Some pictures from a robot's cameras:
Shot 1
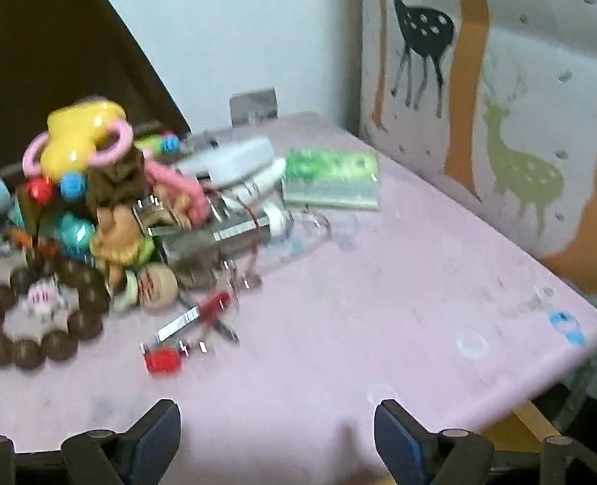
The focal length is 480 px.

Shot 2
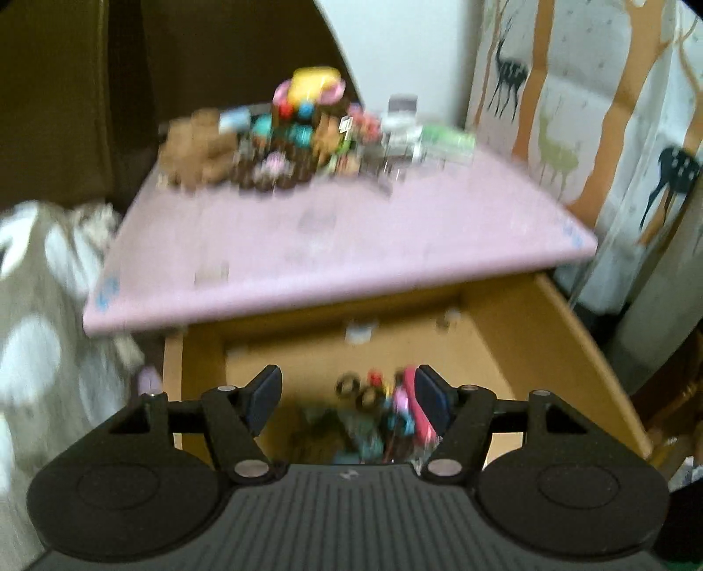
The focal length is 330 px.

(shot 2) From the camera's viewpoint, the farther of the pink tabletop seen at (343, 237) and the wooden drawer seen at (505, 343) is the wooden drawer.
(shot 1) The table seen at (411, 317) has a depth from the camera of 25.8 cm.
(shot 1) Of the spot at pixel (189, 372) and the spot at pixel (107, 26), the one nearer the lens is the spot at pixel (189, 372).
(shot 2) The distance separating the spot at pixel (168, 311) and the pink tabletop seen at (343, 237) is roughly 13.8 cm.
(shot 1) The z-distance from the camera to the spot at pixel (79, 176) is 25.7 cm.
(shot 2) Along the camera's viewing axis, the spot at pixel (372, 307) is 42.6 cm out.
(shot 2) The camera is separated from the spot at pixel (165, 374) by 21.4 cm.
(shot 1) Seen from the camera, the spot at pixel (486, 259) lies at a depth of 30.2 cm.
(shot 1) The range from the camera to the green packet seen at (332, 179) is 34.9 cm.
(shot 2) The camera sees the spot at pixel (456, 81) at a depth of 49.6 cm.
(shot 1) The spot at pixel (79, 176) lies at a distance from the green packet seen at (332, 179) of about 17.7 cm.
